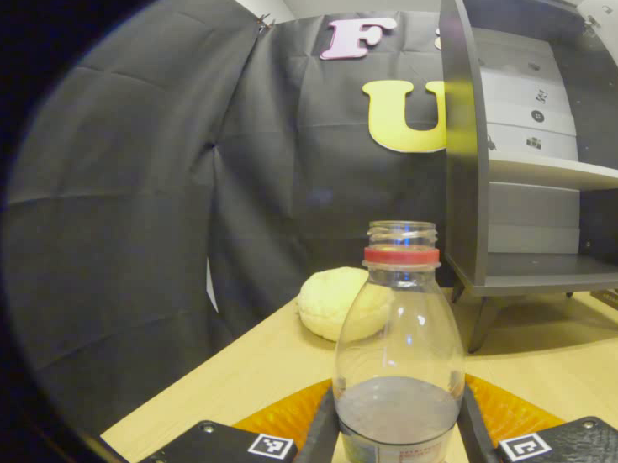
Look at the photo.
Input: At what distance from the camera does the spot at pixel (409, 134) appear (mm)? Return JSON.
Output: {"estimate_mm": 719}
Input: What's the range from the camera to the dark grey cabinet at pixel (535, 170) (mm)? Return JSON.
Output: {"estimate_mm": 314}
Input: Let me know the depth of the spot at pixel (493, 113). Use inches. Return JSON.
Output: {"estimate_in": 20.5}
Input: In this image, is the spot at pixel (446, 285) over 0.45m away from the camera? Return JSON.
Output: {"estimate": true}
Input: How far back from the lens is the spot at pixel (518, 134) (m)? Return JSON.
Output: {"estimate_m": 0.497}
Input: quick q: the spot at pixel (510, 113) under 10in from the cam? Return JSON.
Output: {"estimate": false}
